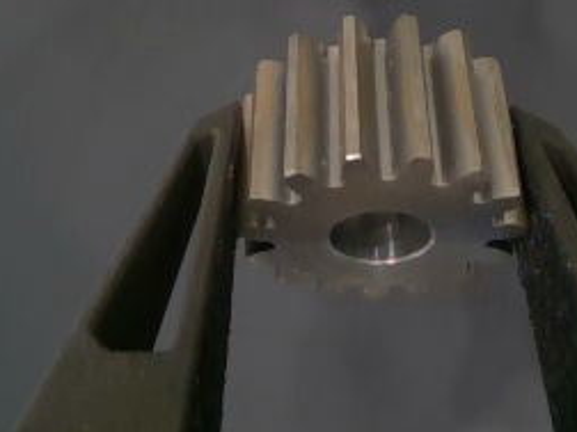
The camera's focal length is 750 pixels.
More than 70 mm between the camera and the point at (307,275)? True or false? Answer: true
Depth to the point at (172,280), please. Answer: 95 mm
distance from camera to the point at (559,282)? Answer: 94 mm
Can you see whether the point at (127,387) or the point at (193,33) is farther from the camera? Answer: the point at (193,33)
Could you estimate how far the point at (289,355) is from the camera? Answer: 303 mm
